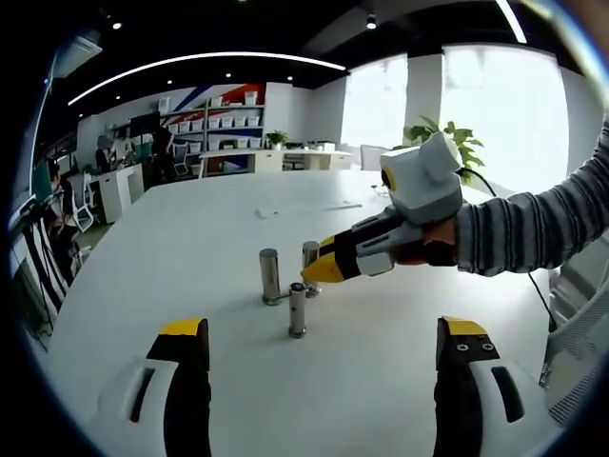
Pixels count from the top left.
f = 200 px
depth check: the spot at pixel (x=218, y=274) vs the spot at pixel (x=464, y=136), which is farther spot at pixel (x=464, y=136)
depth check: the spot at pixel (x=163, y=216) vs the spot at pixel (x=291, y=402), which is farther spot at pixel (x=163, y=216)
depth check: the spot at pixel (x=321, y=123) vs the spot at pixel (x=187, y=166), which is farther spot at pixel (x=321, y=123)
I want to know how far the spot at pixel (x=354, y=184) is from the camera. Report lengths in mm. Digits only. 868
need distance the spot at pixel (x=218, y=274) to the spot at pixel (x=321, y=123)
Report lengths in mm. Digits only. 5474
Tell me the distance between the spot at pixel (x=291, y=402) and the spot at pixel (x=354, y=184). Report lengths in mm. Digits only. 849
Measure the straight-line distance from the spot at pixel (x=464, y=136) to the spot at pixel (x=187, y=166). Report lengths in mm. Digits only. 5173
